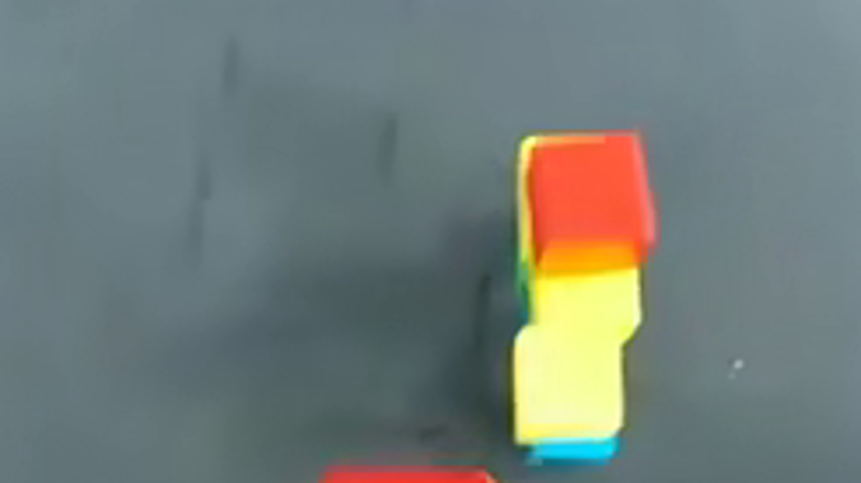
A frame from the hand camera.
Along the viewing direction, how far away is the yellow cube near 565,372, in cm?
The camera is 20.5 cm from the yellow cube near 565,372.
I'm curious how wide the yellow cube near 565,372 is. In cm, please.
Probably around 3.1 cm.
